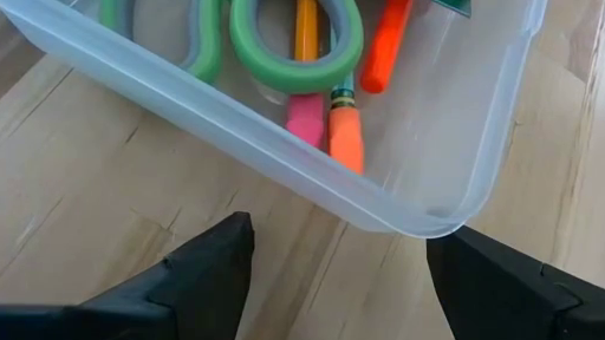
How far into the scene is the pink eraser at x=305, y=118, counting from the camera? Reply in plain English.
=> Along the camera's viewing axis, the pink eraser at x=305, y=118 is 11.2 centimeters out.
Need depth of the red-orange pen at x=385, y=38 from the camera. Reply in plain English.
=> The camera sees the red-orange pen at x=385, y=38 at a depth of 13.0 centimeters.
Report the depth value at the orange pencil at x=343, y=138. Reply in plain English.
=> The orange pencil at x=343, y=138 is at a depth of 11.0 centimeters.
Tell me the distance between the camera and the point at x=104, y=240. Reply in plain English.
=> The distance from the camera to the point at x=104, y=240 is 10.0 centimeters.
